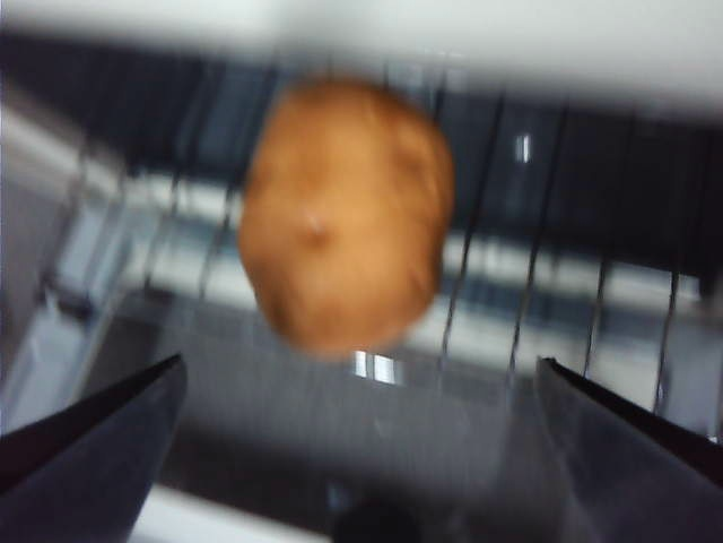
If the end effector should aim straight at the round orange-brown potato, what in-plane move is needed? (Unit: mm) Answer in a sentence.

To center the round orange-brown potato on the tool axis, the gripper moves 5 millimeters to the left and 41 millimeters up.

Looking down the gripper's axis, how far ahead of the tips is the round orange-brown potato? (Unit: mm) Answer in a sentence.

Measured along the approach axis, the fingertips are short of the round orange-brown potato by 19 millimeters.

